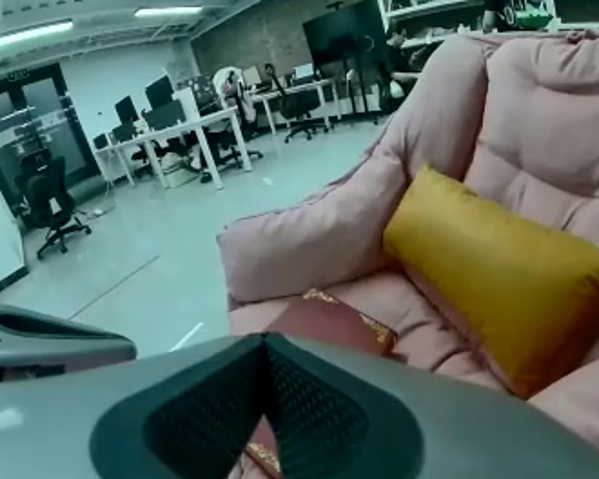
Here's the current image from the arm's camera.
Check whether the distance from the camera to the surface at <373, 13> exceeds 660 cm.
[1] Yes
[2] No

[2] No

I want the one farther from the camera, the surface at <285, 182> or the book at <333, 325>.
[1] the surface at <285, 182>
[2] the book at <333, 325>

[1] the surface at <285, 182>

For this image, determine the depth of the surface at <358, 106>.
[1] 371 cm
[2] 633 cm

[1] 371 cm

